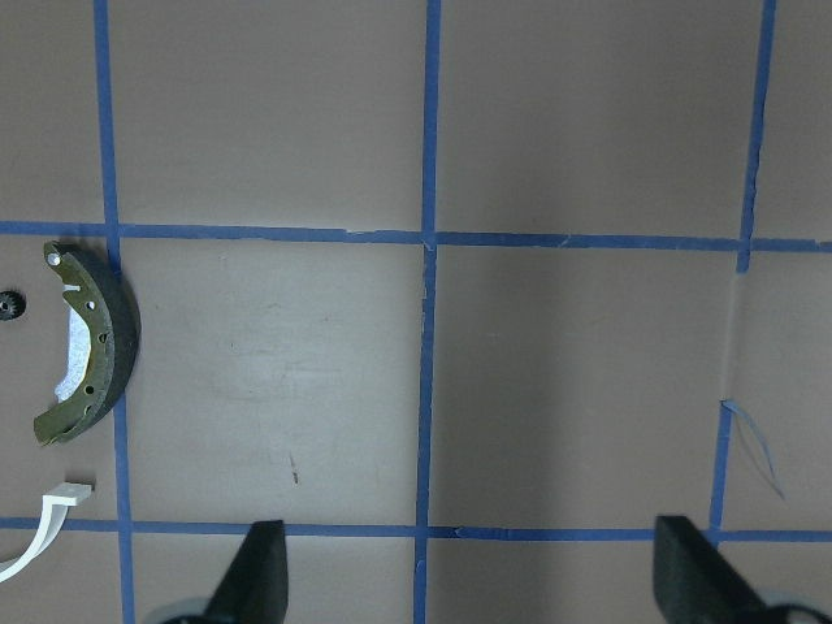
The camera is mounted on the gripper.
Is the small black toothed bearing gear on the left or right of the gripper as seen in the photo? Answer: left
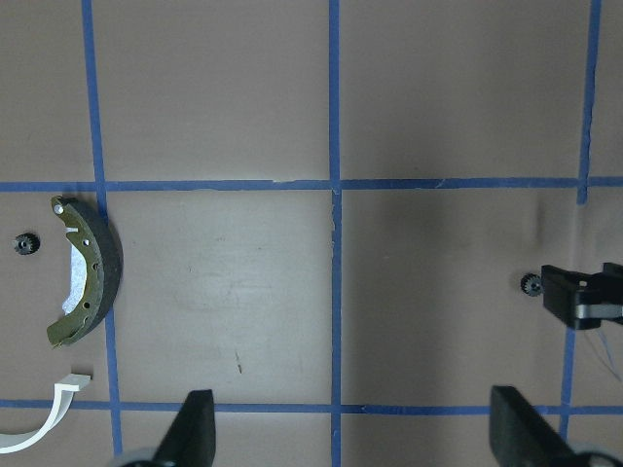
Is the small black toothed bearing gear at (26, 243) on the left or right of the gripper as seen in the photo? Answer: left
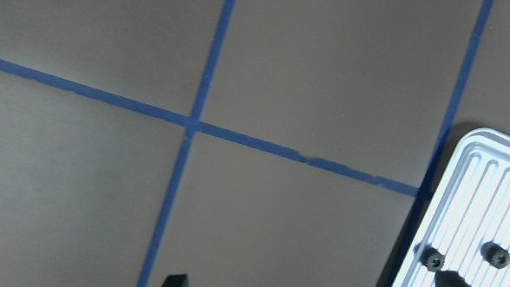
Is the ribbed metal tray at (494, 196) on the left or right of the gripper as seen in the photo? Answer: right
